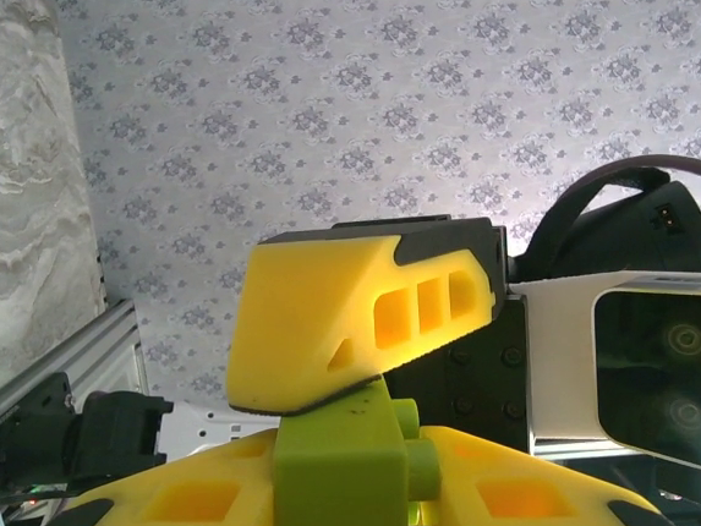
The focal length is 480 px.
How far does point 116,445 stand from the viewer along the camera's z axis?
0.405 m

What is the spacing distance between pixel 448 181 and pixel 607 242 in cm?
54.6

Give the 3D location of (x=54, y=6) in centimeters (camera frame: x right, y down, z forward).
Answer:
(-34.6, -30.0, 56.1)

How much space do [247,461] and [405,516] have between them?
2.5 centimetres

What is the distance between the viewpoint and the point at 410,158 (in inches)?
28.04

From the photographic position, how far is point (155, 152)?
2.265ft

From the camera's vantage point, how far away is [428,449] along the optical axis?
0.241ft

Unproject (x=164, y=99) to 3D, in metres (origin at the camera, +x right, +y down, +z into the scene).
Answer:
(-0.261, -0.229, 0.673)

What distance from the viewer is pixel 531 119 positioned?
0.704 meters

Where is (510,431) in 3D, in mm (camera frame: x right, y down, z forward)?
(47, 49, 139)

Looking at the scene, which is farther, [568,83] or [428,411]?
[568,83]

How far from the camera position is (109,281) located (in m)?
0.733

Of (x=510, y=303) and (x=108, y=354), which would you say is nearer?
(x=510, y=303)

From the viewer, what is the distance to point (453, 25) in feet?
2.193

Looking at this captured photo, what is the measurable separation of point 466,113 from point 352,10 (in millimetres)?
213

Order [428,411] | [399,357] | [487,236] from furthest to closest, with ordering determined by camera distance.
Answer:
[428,411] → [487,236] → [399,357]

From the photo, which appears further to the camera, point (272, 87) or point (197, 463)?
point (272, 87)

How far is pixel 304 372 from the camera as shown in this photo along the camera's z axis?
8.1 centimetres

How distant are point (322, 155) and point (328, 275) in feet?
2.089

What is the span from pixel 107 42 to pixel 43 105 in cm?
17.3

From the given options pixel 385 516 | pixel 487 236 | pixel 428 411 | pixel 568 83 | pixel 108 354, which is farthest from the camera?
pixel 568 83

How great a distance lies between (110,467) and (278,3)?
591mm

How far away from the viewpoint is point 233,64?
0.667 metres
